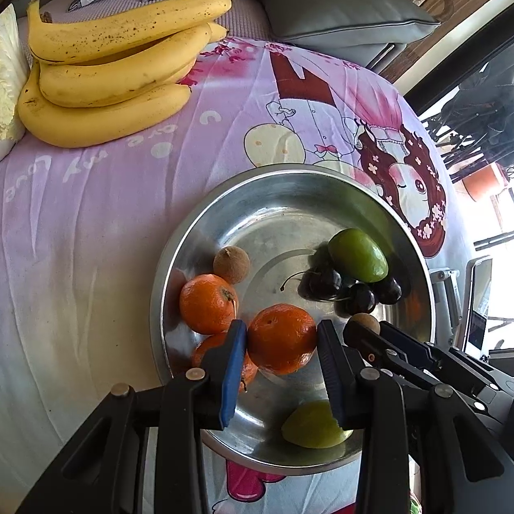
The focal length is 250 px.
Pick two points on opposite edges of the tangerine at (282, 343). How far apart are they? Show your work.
Physical size ≈ 3.5 cm
Edge pixels: (282, 303), (282, 374)
Size in the image = 374 - 303 = 71 px
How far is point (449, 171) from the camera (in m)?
0.865
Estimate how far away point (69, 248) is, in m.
0.132
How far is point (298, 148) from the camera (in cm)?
21.7
